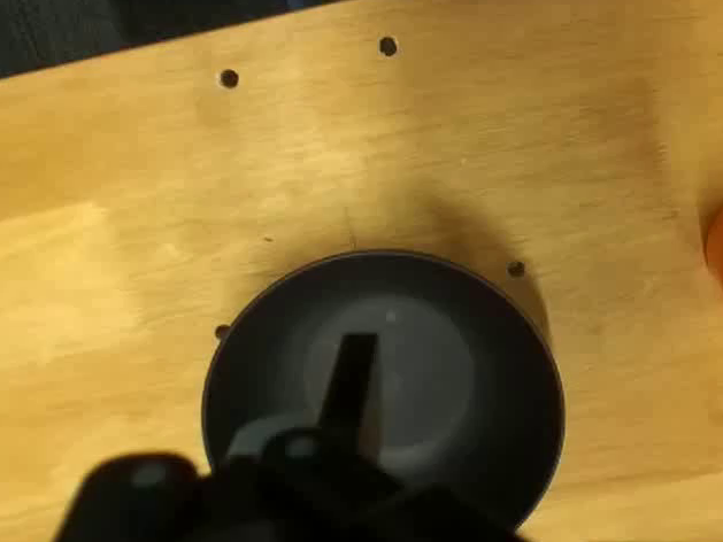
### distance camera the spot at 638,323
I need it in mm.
Close to 442 millimetres.

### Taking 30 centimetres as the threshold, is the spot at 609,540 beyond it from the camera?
yep

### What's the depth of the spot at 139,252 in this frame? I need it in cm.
I'd say 45 centimetres.

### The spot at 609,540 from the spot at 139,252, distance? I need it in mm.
Roughly 307 millimetres.

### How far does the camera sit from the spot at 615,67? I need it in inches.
Around 16 inches.

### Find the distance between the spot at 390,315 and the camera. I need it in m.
Its depth is about 0.45 metres.

